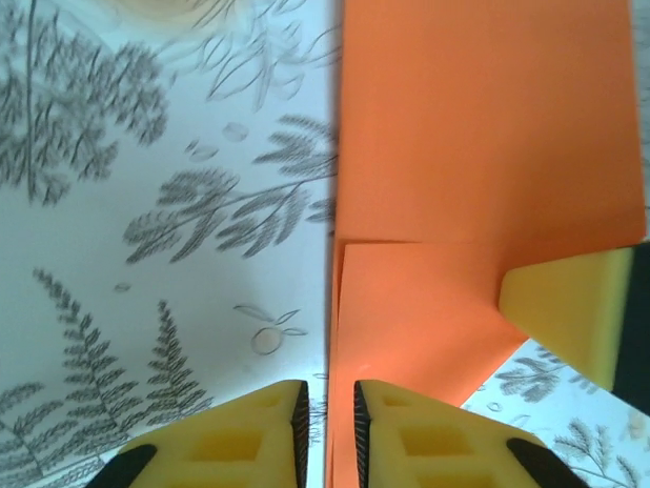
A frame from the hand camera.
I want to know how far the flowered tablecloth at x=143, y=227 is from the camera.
~10.2 cm
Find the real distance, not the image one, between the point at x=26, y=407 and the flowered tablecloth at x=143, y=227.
~5.0 cm
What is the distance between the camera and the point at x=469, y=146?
~13.4 cm
